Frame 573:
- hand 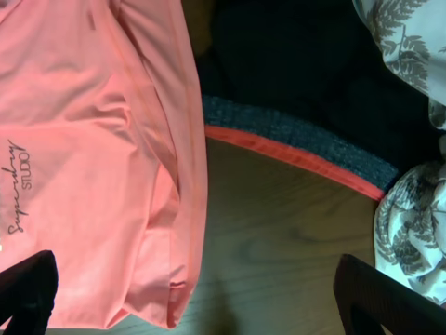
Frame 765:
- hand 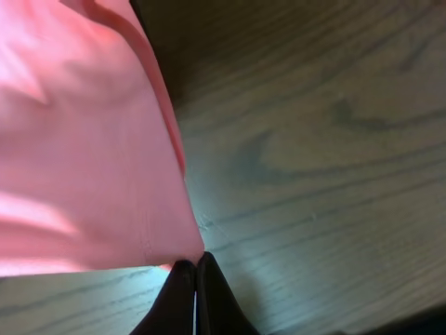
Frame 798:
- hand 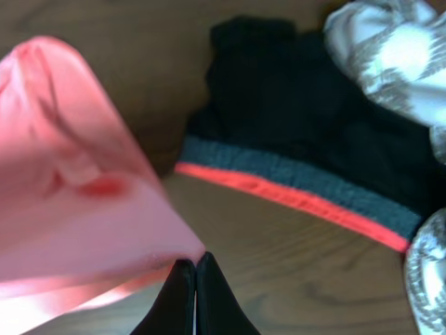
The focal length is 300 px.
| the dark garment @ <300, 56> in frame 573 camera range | 13.7 inches |
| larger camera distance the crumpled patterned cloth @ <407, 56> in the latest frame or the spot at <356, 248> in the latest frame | the spot at <356, 248> in the latest frame |
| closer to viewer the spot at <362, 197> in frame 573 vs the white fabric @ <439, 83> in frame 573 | the white fabric @ <439, 83> in frame 573 |
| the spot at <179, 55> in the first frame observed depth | 12.7 inches |
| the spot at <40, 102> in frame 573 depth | 12.4 inches |
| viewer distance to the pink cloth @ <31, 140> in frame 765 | 7.4 inches |
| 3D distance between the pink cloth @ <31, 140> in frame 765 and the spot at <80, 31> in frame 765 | 3.0 inches |
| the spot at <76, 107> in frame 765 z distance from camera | 7.4 inches |
